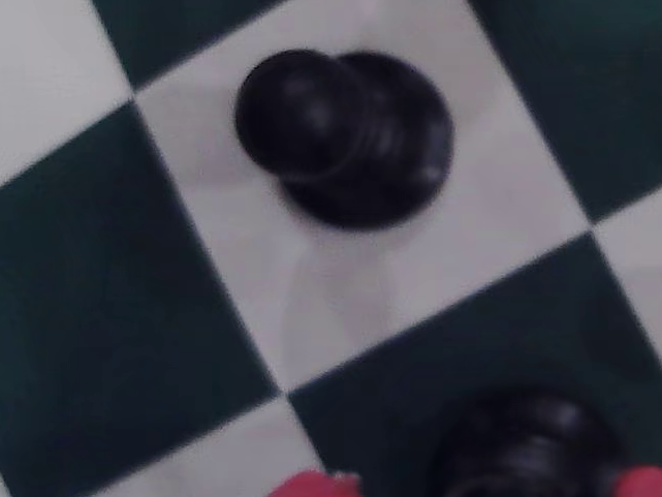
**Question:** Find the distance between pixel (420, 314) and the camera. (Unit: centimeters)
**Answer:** 13.5

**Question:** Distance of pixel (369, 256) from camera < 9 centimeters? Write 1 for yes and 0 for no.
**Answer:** 0

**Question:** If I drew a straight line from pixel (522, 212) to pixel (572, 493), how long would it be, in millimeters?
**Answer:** 31

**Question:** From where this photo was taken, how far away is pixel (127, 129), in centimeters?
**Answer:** 14.3

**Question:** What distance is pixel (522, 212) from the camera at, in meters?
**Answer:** 0.132

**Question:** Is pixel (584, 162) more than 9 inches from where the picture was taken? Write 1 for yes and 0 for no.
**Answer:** 0

